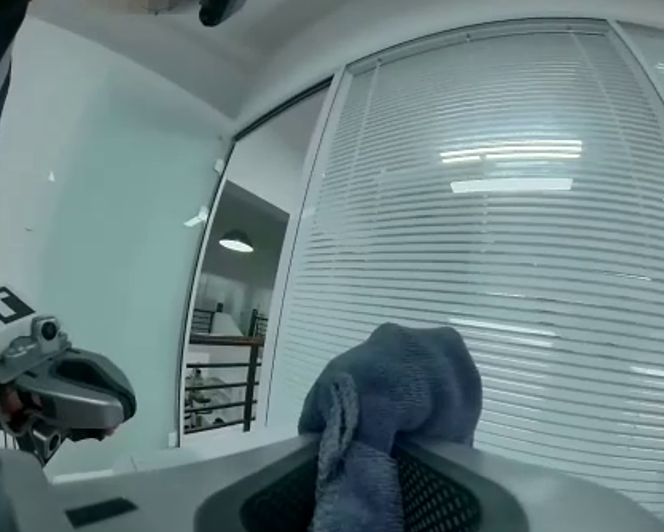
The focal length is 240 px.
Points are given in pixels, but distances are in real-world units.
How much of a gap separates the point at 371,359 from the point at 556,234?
1.678 ft

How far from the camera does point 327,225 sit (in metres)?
0.76

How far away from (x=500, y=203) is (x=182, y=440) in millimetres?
1854

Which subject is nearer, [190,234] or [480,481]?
[480,481]

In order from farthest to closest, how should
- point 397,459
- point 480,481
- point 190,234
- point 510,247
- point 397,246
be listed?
point 190,234
point 397,246
point 510,247
point 397,459
point 480,481

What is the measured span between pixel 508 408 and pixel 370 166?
728mm

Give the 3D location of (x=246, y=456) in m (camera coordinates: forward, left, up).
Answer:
(0.061, 0.030, -0.059)

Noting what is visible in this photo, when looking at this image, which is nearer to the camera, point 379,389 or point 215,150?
point 379,389

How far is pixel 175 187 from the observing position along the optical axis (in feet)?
4.36

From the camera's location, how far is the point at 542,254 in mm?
371

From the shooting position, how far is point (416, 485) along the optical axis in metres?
0.06

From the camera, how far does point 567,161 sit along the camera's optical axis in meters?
0.38

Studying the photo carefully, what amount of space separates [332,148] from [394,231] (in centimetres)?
46.2

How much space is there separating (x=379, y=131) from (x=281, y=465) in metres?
0.88

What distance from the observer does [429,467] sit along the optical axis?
55 millimetres

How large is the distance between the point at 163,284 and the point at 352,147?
1186 mm

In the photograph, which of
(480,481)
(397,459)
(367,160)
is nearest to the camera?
(480,481)

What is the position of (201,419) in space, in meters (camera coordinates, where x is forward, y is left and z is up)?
(1.689, 1.172, -1.241)

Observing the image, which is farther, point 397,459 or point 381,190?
point 381,190

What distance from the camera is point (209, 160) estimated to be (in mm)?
1507

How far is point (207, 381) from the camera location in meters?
1.89

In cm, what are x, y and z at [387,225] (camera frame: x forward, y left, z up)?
(62.3, -14.2, 10.8)

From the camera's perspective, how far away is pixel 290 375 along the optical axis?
66.6 centimetres
